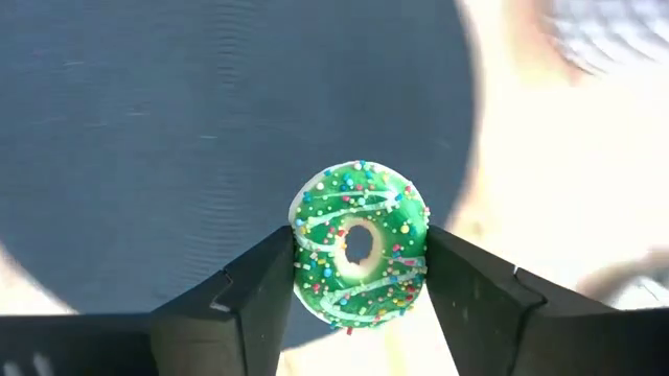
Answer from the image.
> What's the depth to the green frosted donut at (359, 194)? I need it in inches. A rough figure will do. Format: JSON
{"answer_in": 4}
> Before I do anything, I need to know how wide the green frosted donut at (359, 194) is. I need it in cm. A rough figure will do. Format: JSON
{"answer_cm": 4}
